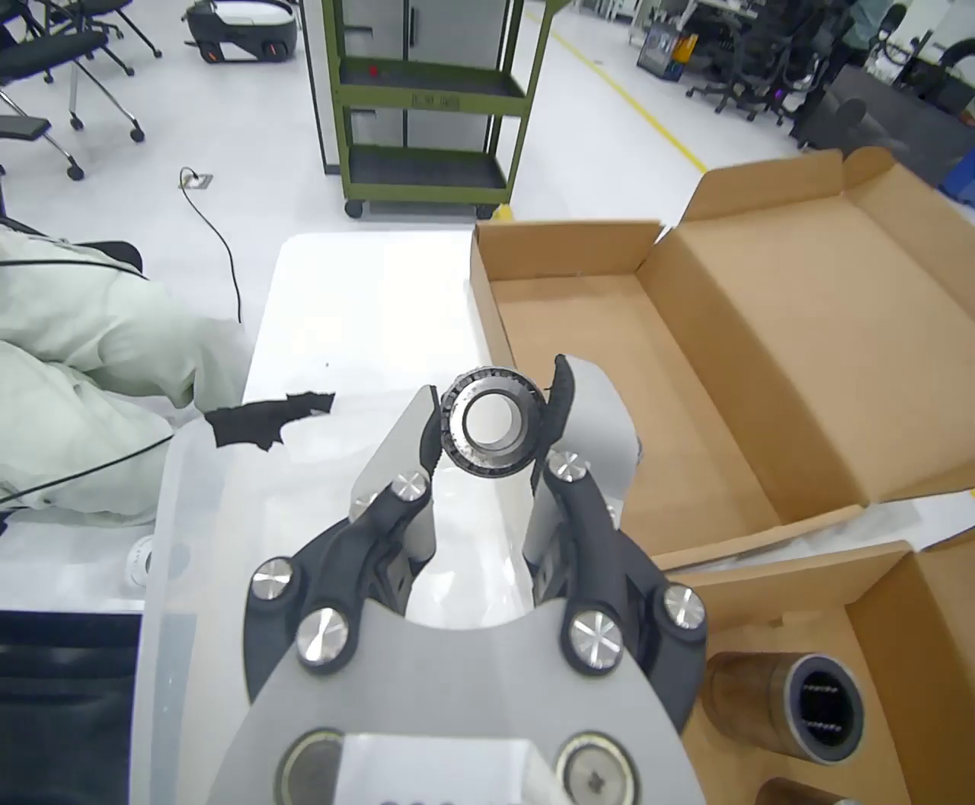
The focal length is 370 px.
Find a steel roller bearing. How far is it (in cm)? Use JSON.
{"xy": [509, 453], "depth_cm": 12.5}
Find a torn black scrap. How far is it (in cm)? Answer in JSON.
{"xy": [255, 423], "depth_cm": 19.6}
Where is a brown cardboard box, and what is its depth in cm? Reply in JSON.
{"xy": [787, 353], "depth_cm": 28.4}
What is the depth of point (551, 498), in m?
0.084
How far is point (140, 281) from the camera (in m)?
0.479
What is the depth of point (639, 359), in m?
0.355
